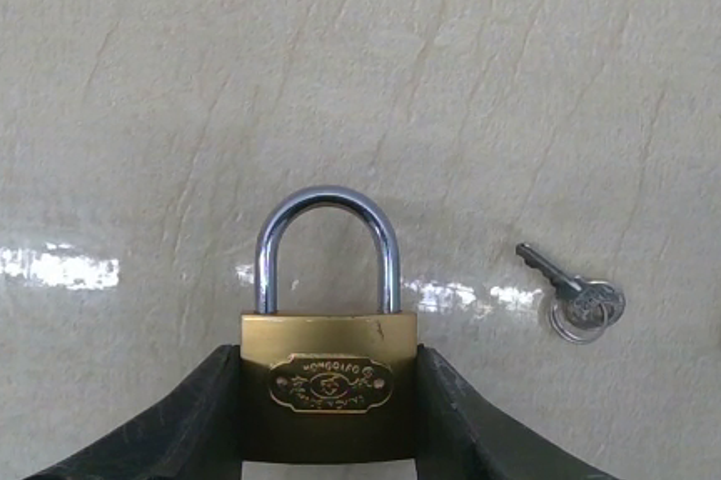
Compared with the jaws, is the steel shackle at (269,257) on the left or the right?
left
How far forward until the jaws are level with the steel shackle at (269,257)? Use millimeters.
15 mm
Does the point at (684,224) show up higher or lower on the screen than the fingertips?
higher
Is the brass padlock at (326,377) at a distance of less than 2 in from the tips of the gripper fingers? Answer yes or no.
yes
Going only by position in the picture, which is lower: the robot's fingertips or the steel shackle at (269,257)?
the robot's fingertips
